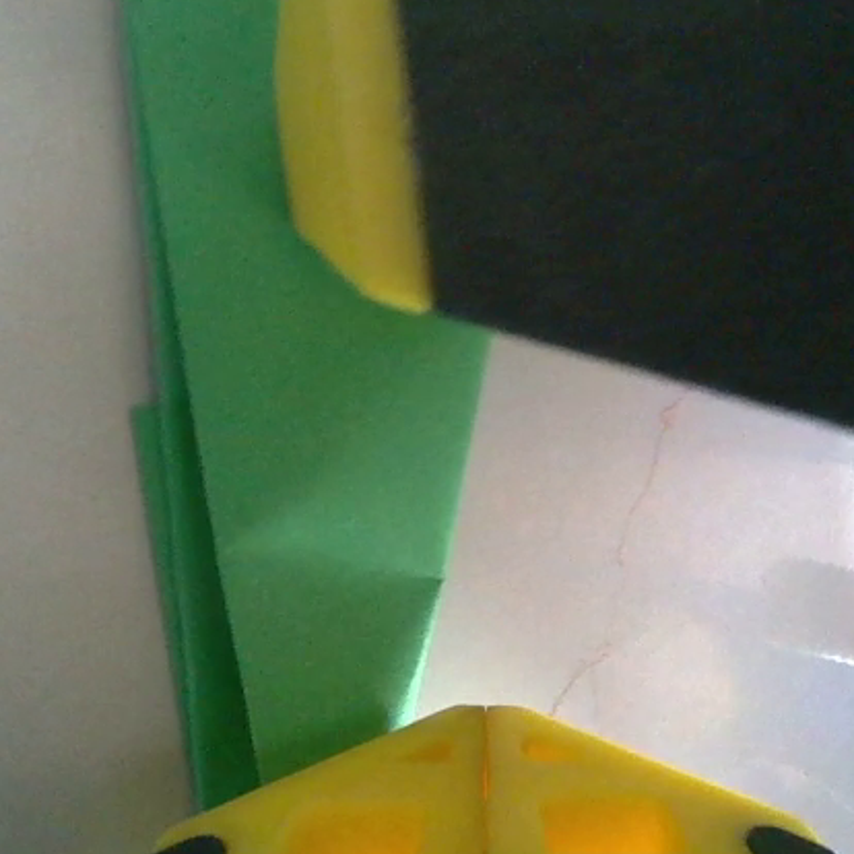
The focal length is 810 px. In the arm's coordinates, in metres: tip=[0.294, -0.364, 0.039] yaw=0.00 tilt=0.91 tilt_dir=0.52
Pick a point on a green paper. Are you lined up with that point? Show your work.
Green paper: at (331, 397)
Spot straight below the gripper: (406, 719)
Error right in the picture ≈ -0.011 m
Error up in the picture ≈ 0.041 m
Picture right, in the arm's axes = (cos(yaw), sin(yaw)) = (cos(0.00), sin(0.00)) = (1.000, 0.000)
Picture up, in the arm's axes = (-sin(yaw), cos(yaw)) = (0.000, 1.000)
Move = error right × picture right + error up × picture up = -0.011 × (1.000, 0.000) + 0.041 × (0.000, 1.000) = (-0.011, 0.041) m
New position = tip + move = (0.294, -0.364) + (-0.011, 0.041) = (0.283, -0.323) m
Length of the move = √((-0.011)² + 0.041²) = 0.042 m
Lined up (within 0.02 m)? 0.042 ≥ 0.02, so no
